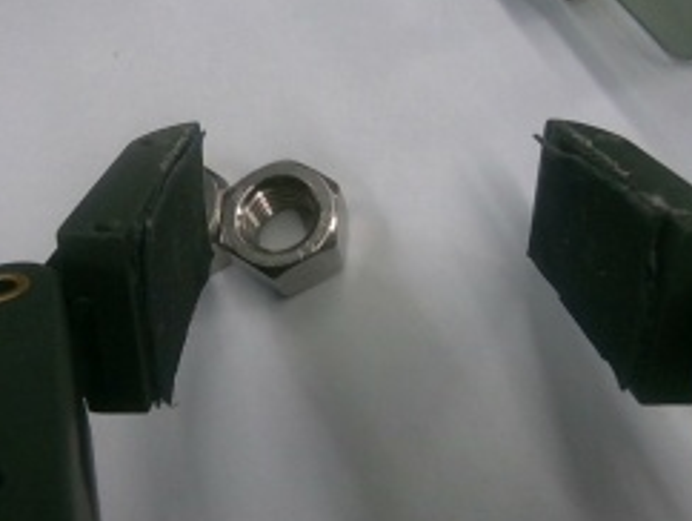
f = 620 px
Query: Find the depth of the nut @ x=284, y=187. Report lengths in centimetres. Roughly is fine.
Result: about 11 centimetres
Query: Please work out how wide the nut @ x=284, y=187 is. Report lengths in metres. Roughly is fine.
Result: about 0.02 metres
